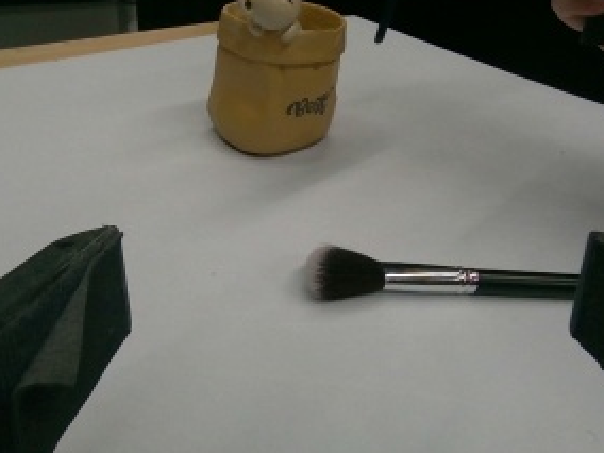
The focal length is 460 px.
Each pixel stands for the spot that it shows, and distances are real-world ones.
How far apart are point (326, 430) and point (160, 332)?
74 mm

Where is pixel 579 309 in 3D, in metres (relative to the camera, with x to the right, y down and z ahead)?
(0.053, 0.016, 0.088)

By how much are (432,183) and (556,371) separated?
0.457 ft

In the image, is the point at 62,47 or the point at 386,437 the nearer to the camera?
the point at 386,437

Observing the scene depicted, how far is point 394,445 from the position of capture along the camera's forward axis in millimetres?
158

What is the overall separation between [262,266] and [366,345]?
0.201 ft

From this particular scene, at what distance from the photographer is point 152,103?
33.7cm

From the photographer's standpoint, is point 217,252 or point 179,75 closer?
point 217,252

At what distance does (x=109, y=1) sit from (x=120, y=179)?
1.600m

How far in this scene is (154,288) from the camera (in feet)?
0.653

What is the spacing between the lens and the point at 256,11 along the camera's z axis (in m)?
0.236

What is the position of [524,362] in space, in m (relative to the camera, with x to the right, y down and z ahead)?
(0.093, 0.057, 0.193)

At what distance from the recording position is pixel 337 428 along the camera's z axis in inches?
6.30

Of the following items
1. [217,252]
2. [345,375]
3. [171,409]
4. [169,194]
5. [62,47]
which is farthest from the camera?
[62,47]

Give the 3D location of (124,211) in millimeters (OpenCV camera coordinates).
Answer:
(-91, -8, 236)

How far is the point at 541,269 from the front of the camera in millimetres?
244

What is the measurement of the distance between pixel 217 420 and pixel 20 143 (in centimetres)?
21.6

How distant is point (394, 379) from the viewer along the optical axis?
0.178 meters

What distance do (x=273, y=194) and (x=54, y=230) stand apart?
11.4cm

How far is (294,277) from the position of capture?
216mm

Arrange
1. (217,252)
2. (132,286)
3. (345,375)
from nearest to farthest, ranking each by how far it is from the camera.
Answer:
(345,375)
(132,286)
(217,252)

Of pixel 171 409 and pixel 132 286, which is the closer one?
pixel 171 409

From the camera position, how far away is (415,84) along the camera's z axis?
437mm
